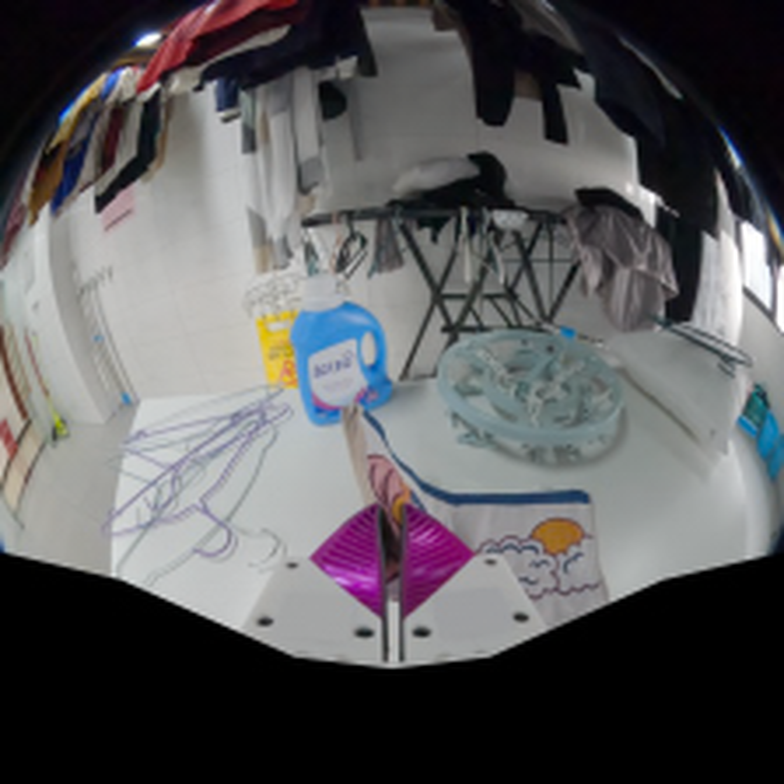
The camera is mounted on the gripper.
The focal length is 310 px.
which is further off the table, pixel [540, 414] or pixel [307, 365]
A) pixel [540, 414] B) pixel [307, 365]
B)
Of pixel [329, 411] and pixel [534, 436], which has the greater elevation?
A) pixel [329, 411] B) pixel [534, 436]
B)
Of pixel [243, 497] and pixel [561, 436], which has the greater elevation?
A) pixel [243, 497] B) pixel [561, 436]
B)
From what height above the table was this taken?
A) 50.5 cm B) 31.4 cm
B)
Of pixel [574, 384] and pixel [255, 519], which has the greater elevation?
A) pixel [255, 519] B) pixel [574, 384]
B)
